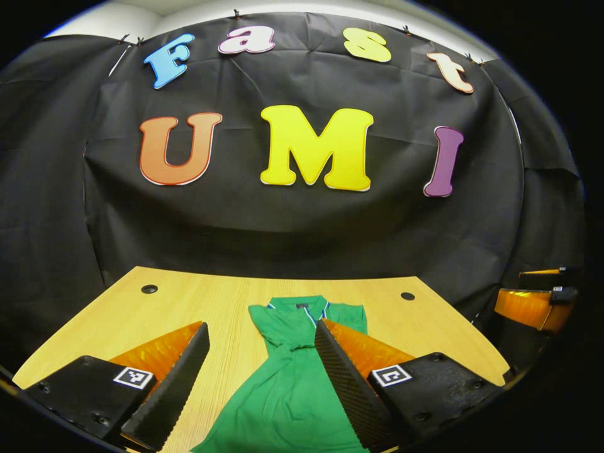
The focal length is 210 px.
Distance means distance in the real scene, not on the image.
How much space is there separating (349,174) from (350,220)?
163 mm

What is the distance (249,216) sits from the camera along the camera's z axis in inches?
23.69

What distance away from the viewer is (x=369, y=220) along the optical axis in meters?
0.646

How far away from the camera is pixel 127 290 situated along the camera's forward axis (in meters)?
0.396

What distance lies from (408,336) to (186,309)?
1.900 ft

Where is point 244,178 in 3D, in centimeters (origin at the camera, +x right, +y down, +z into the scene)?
(-16.8, -16.6, 56.9)

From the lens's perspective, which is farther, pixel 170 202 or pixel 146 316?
pixel 170 202

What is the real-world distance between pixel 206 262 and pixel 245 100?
633mm

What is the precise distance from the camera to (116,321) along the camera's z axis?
276 millimetres

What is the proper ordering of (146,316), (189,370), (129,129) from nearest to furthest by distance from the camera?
(189,370)
(146,316)
(129,129)

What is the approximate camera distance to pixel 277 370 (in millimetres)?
287

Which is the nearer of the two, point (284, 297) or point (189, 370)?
point (189, 370)

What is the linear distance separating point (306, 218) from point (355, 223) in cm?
16.3

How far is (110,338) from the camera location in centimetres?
21.9

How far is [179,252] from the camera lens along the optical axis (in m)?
0.604

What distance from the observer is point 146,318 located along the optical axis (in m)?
0.334

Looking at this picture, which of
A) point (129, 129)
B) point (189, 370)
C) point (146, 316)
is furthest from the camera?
point (129, 129)

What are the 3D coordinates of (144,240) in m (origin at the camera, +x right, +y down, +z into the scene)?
(-0.565, 0.055, 0.565)

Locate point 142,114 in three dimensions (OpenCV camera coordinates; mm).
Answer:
(-536, -477, 441)

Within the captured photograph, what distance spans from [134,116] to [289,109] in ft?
1.846

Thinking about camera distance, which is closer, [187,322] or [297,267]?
[187,322]

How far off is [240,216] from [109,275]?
707 millimetres

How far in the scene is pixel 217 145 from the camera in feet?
1.741
